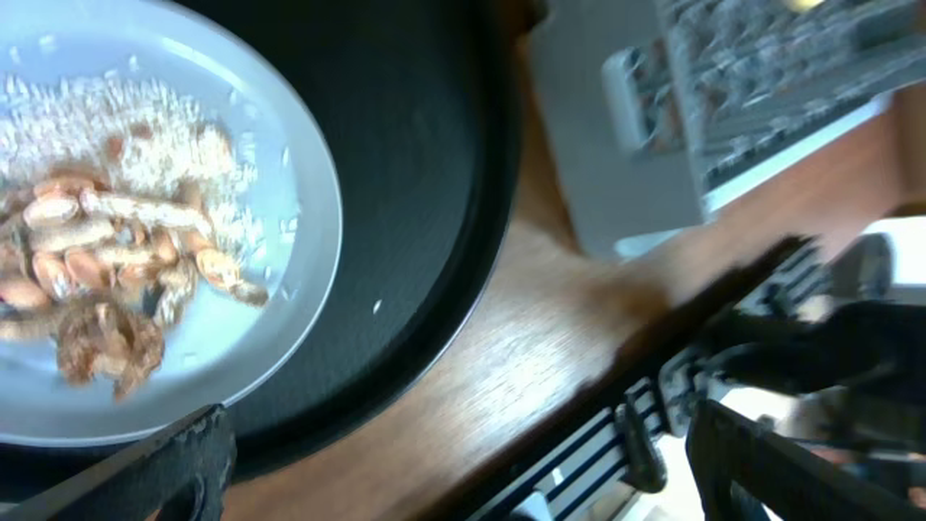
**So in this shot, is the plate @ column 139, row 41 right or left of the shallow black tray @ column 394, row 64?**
left

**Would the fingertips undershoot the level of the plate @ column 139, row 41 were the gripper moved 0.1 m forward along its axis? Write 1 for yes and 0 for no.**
1

